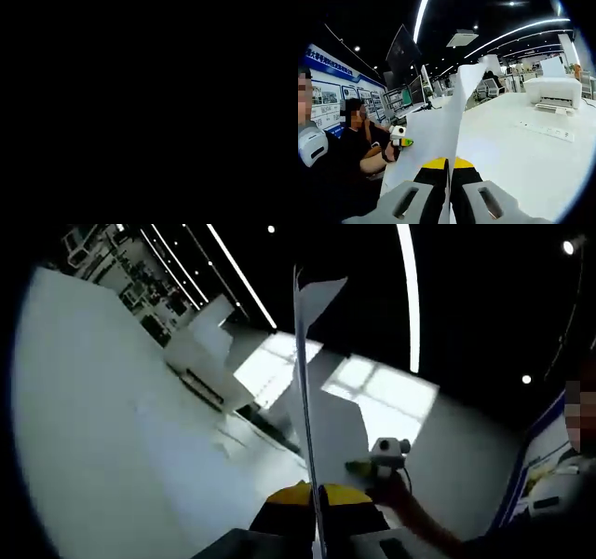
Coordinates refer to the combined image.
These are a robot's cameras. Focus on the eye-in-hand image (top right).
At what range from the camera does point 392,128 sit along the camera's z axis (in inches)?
14.42

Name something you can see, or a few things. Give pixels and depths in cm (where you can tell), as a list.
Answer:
- paper (443, 125)
- table (521, 154): 19.7 cm

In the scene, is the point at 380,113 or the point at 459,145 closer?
the point at 459,145

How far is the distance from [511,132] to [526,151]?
0.120 m

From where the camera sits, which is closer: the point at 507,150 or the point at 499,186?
the point at 499,186

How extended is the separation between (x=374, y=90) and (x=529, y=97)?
4.596 metres

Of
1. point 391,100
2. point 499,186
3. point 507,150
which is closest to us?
point 499,186

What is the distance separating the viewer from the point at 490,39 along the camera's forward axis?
310.3 centimetres

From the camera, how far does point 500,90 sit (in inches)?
96.80

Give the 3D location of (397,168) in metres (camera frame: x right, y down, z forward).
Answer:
(-0.198, 0.215, 0.304)

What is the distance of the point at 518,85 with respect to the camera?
3162mm

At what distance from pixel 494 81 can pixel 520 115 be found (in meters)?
2.463

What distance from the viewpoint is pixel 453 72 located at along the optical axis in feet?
16.423

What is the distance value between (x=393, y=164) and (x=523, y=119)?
0.623 meters

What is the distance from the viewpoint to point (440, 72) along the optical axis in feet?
16.235

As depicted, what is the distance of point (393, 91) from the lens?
476.0 cm

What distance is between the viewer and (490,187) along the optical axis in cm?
4.9

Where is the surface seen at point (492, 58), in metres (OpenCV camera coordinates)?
(2.735, -3.293, 4.792)
